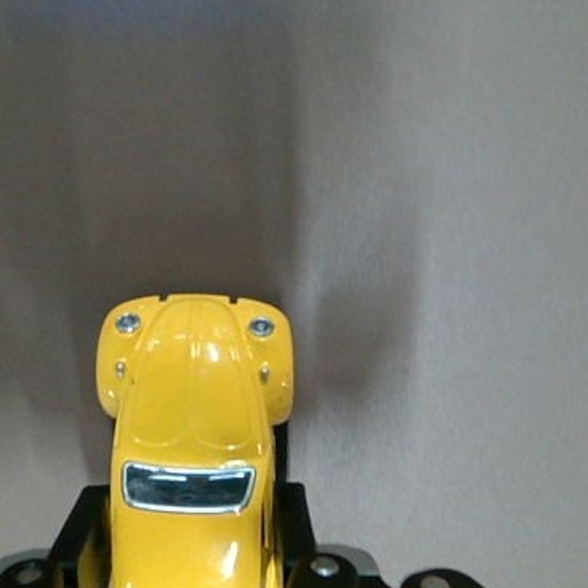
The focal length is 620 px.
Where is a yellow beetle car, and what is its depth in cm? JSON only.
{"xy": [188, 502], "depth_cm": 12.2}
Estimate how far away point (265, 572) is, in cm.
13.1
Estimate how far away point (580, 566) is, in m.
0.169
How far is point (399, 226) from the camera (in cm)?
15.3
